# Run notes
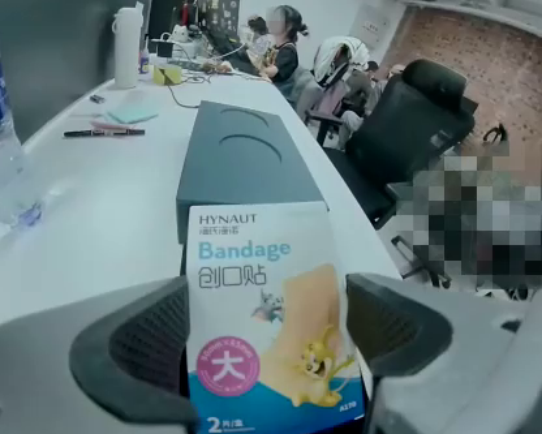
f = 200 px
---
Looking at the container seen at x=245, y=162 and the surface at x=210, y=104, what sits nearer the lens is the container seen at x=245, y=162.
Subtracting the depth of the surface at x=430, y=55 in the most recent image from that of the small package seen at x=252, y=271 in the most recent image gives -191.7 cm.
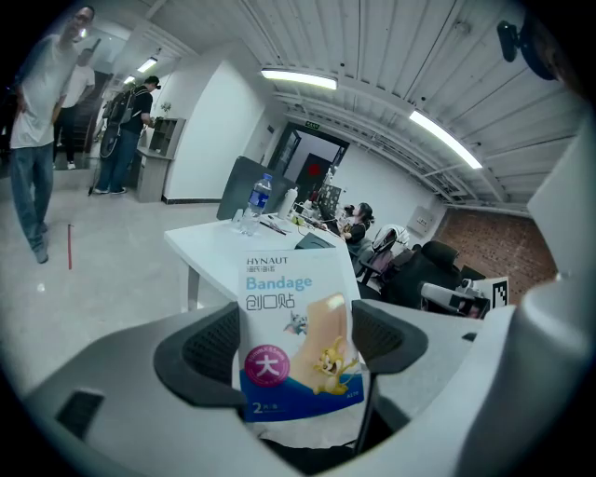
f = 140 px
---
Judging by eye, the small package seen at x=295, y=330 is 8.1 cm from the camera.
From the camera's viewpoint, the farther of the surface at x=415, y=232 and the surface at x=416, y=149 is the surface at x=415, y=232.
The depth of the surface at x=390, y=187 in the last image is 331.1 cm.
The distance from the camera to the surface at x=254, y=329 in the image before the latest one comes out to 8.7 cm.
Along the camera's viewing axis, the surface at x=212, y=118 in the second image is 158.3 cm out.
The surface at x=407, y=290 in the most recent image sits 94.5 cm from the camera.
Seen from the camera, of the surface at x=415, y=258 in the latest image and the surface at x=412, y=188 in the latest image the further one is the surface at x=412, y=188 in the latest image.
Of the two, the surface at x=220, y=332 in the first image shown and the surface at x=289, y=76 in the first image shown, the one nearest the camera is the surface at x=220, y=332 in the first image shown.
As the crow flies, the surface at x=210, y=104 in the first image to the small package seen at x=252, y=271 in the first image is 29.6 cm.
